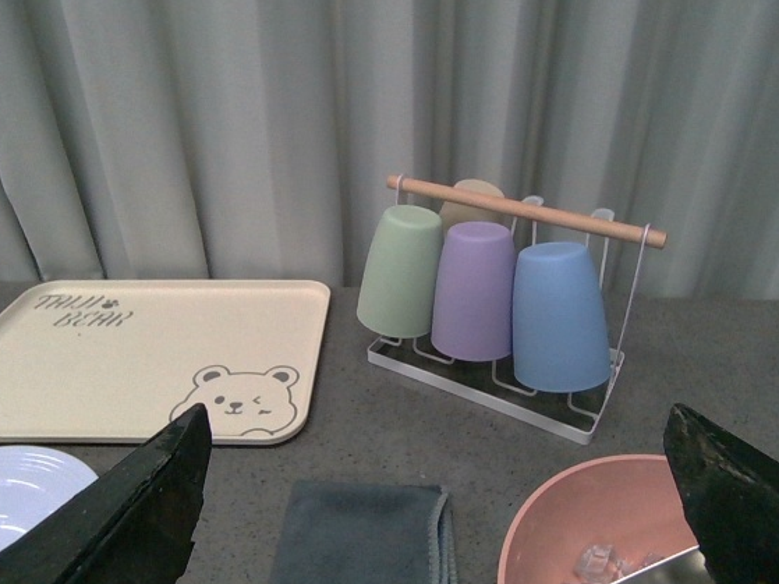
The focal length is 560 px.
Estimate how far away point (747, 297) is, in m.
0.705
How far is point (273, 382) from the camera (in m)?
0.547
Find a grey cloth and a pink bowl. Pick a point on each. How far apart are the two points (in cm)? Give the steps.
Grey cloth: at (360, 551), depth ≈ 37.8 cm
Pink bowl: at (604, 540), depth ≈ 34.4 cm
Difference in the image plane ≈ 15.5 cm
Depth difference = 37.8 - 34.4 = 3.4 cm
Straight-line distance = sqrt(difference in the image plane^2 + depth difference^2) = sqrt(15.5^2 + 3.4^2) = 15.9 cm
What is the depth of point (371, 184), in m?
0.674
